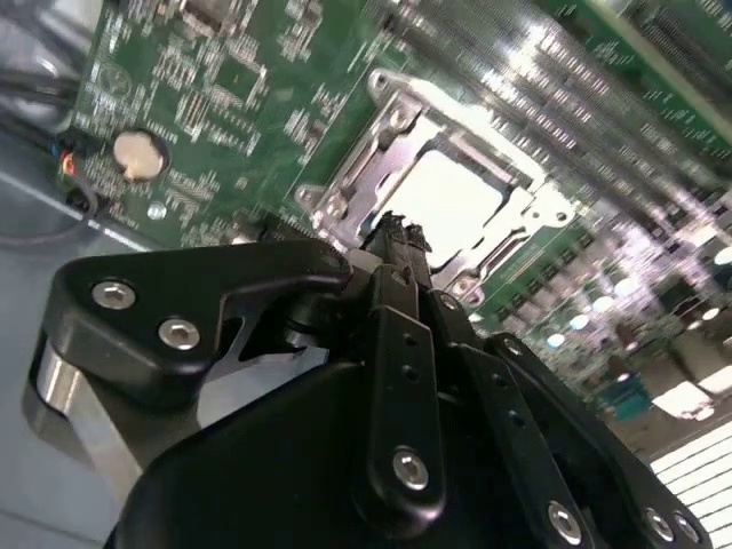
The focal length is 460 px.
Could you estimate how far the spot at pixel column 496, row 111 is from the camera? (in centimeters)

16.8cm.

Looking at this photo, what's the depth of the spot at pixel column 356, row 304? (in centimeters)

11.5cm.

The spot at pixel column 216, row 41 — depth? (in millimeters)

163mm.

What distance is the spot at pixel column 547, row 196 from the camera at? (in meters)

0.186m.

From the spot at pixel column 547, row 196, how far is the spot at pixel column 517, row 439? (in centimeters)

13.4cm.

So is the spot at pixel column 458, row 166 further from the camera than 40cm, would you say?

No.

